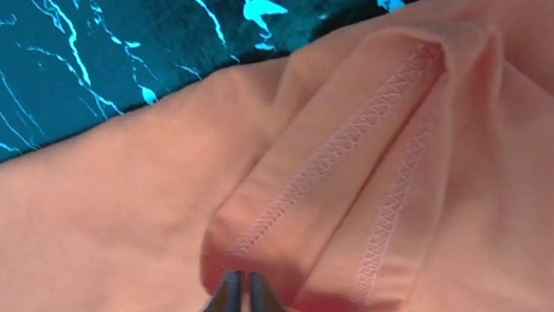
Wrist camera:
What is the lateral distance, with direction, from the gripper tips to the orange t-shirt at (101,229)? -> 2.8 inches left
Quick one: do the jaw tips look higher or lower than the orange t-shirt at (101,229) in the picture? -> lower
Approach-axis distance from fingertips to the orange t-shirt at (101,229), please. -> 2.5 inches
